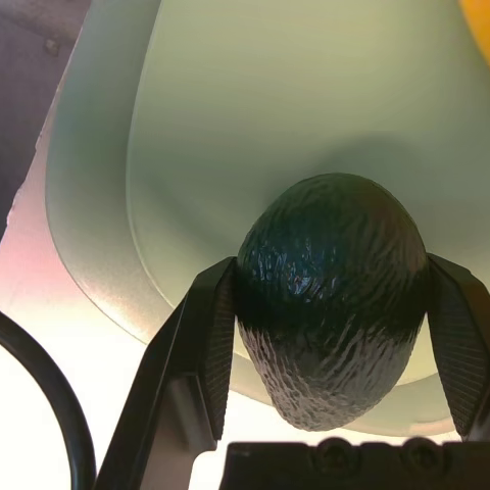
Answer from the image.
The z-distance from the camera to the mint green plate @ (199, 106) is fourteen centimetres.
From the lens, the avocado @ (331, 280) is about ten centimetres away.
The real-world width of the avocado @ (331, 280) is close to six centimetres.
